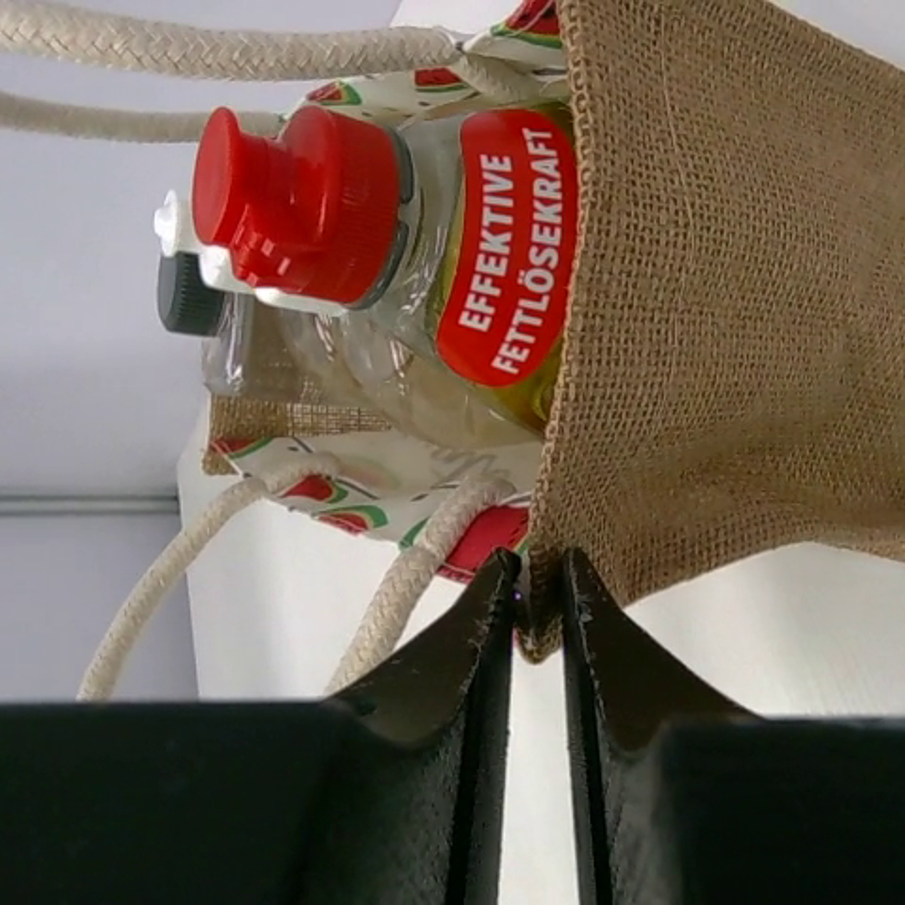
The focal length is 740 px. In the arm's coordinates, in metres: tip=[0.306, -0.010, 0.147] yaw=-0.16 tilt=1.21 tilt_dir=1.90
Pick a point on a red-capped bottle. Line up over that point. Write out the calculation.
Red-capped bottle: at (315, 180)
Going straight down, the gripper lands at: (863, 549)
Offset right in the image: about 0.014 m, ignoring height (the point only appears left of the landing spot because of the viewpoint)
Offset up in the image: about 0.057 m
Image right, in the arm's axes = (cos(yaw), sin(yaw)) = (cos(-0.16), sin(-0.16)) = (0.987, -0.159)
Image up, in the arm's axes = (-sin(yaw), cos(yaw)) = (0.159, 0.987)
Move = offset right * image right + offset up * image up = 0.014 * (0.987, -0.159) + 0.057 * (0.159, 0.987) = (0.023, 0.054) m
New position = tip + move = (0.306, -0.010) + (0.023, 0.054) = (0.329, 0.044) m
Distance to move = sqrt(0.023^2 + 0.054^2) = 0.059 m
Lined up before moving (within 0.02 m)? 0.059 >= 0.02, so no
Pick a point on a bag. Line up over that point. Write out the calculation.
Bag: at (785, 304)
Going straight down, the gripper lands at: (863, 549)
Offset right in the image: about 0.026 m, ignoring height (the point only appears left of the landing spot because of the viewpoint)
Offset up in the image: about 0.056 m
Image right, in the arm's axes = (cos(yaw), sin(yaw)) = (cos(-0.16), sin(-0.16)) = (0.987, -0.159)
Image up, in the arm's axes = (-sin(yaw), cos(yaw)) = (0.159, 0.987)
Move = offset right * image right + offset up * image up = 0.026 * (0.987, -0.159) + 0.056 * (0.159, 0.987) = (0.035, 0.051) m
New position = tip + move = (0.306, -0.010) + (0.035, 0.051) = (0.341, 0.041) m
Distance to move = sqrt(0.035^2 + 0.051^2) = 0.062 m
Lined up before moving (within 0.02 m)? 0.062 >= 0.02, so no
